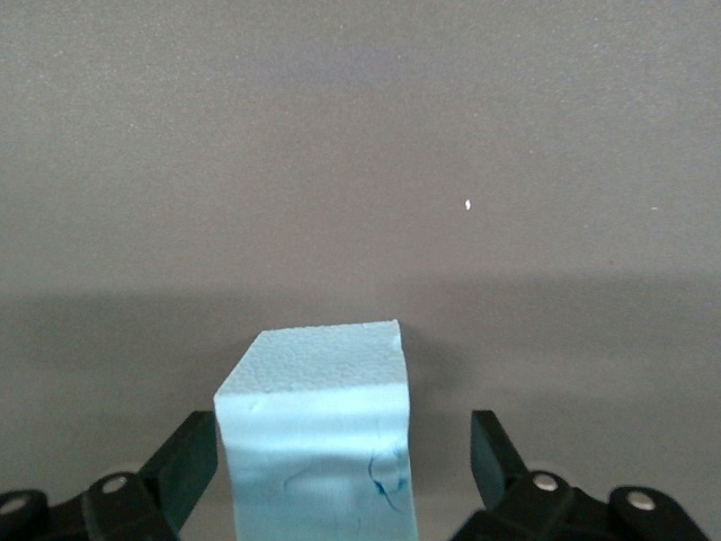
Guess how far the light blue block is from the lens.
The light blue block lies at roughly 12.3 cm from the camera.

